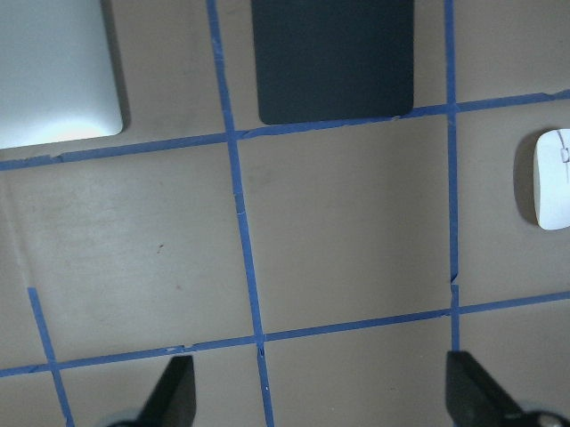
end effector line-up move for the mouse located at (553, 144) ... 27cm to the right, 10cm up
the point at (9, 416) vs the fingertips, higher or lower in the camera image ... lower
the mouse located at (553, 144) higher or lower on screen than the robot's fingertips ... higher
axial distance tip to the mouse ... 30cm
